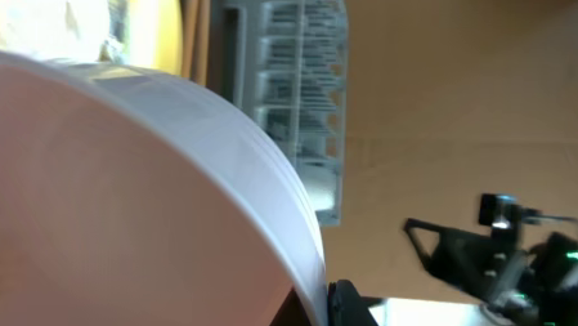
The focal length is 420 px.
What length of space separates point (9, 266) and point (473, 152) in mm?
1018

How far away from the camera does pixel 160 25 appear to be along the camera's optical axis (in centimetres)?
34.5

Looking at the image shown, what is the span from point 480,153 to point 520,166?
0.099m

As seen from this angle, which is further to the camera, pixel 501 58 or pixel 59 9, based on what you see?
pixel 501 58

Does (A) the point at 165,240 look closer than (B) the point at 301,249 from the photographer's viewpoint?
No

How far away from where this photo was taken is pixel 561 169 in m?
0.956

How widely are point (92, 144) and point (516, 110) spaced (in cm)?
104.9

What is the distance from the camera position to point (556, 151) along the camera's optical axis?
95.6 centimetres

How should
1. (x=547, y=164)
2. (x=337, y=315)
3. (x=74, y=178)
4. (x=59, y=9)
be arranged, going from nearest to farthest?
(x=337, y=315), (x=74, y=178), (x=59, y=9), (x=547, y=164)

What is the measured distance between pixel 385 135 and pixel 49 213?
3.155 ft

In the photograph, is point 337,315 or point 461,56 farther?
point 461,56

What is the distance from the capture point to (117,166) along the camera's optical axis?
4.93 inches

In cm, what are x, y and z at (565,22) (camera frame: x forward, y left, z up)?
(93.6, -65.9, 33.4)

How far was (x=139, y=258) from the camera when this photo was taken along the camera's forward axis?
139 millimetres

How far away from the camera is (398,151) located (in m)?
1.032

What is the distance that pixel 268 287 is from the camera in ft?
0.412

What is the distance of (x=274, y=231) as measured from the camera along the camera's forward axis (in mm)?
77

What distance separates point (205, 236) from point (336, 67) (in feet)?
2.721

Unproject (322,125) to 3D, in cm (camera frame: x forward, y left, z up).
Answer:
(90.6, -7.4, 8.1)

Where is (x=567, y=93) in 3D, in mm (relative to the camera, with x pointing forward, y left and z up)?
(944, -665, 166)

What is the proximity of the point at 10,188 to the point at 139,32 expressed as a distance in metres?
0.232

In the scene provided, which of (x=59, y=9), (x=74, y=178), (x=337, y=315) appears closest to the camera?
(x=337, y=315)

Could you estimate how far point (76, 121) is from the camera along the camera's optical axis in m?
0.114
